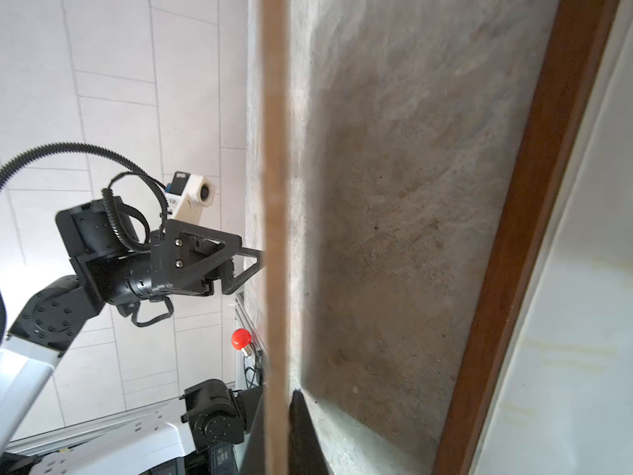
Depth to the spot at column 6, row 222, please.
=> About 44.7 cm
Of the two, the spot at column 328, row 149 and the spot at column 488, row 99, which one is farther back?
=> The spot at column 328, row 149
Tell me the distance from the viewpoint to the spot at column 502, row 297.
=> About 14.6 cm
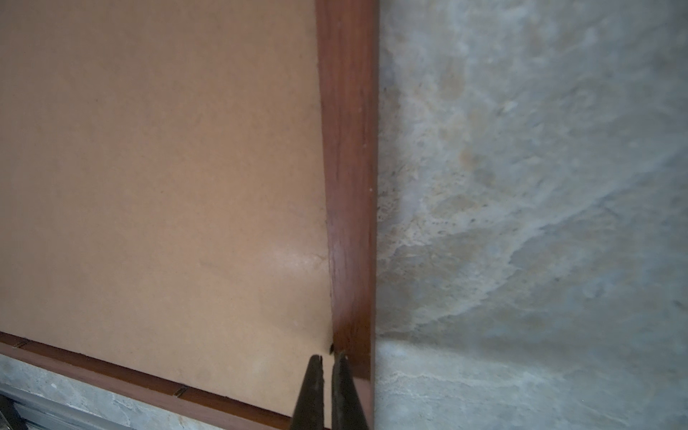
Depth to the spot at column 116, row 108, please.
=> About 9.8 cm
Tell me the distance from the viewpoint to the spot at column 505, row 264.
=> About 8.2 cm
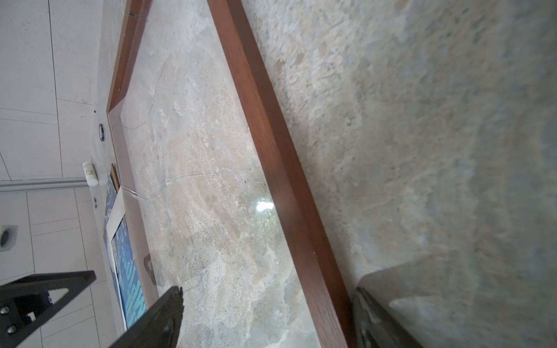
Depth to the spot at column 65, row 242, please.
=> About 71.5 cm
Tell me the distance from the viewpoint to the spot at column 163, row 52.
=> About 21.4 cm
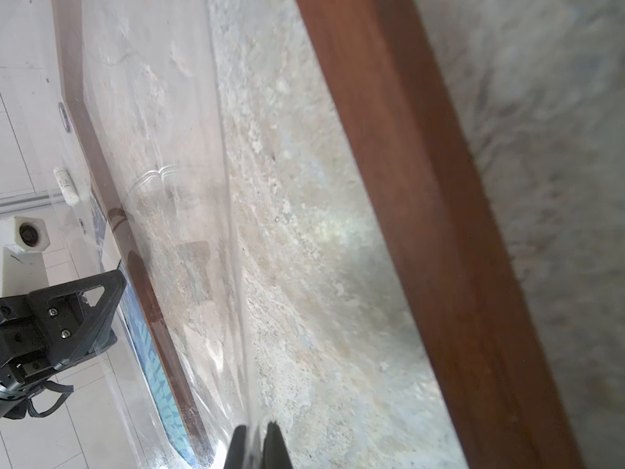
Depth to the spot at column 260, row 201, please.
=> About 12.7 cm
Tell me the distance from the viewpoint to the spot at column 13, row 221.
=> About 24.8 cm
